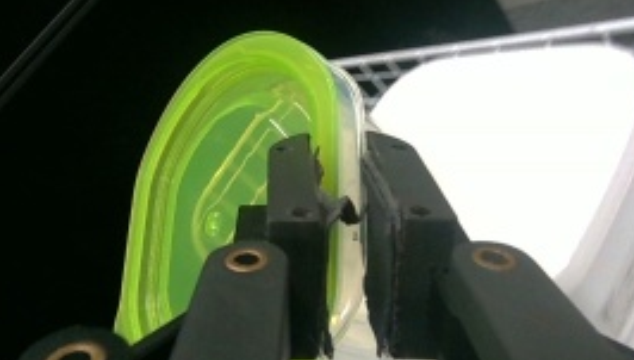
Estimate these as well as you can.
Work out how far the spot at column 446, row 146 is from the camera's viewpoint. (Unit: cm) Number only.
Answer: 21.5
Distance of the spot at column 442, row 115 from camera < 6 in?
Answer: no
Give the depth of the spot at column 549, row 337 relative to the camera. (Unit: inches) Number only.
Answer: 2.3
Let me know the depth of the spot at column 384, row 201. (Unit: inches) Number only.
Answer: 3.3
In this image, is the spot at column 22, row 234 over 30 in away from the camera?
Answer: yes
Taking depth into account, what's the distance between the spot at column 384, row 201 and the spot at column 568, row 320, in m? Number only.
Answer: 0.032
